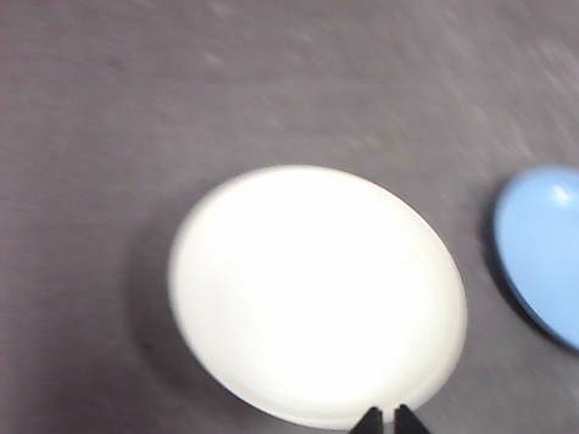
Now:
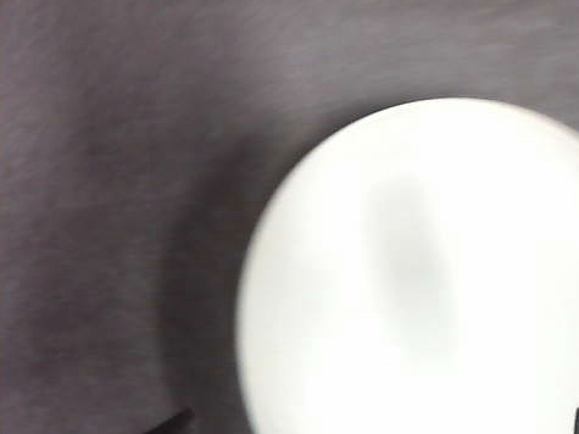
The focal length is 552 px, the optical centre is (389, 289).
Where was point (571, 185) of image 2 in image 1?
[385, 221]
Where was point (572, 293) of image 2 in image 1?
[392, 279]
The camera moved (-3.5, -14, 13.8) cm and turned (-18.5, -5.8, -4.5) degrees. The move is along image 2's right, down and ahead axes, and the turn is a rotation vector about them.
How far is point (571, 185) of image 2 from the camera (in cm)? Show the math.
In image 1: (385, 221)
Lens distortion: small
Without the rotation = (385, 221) rotated by (18.5, 5.8, 4.5) degrees = (457, 27)
Disparity in y = 27 - 185 = -158 px
Pixels from centre = 27 - 289 = -262 px
Depth = (focal length * move down - pixels from centre * move ahead) / disparity = (552 * (-14) - (-262) * 13.8) / (-158) = (-7728 - (-3615.6)) / (-158) = -4112.4 / (-158) = 26.0 cm
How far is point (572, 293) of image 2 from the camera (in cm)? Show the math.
In image 1: (392, 279)
Lens distortion: small
Without the rotation = (392, 279) rotated by (18.5, 5.8, 4.5) degrees = (459, 95)
Disparity in y = 95 - 293 = -198 px
Pixels from centre = 95 - 289 = -194 px
Depth = (focal length * move down - pixels from centre * move ahead) / disparity = (552 * (-14) - (-194) * 13.8) / (-198) = (-7728 - (-2677.2)) / (-198) = -5050.8 / (-198) = 25.5 cm
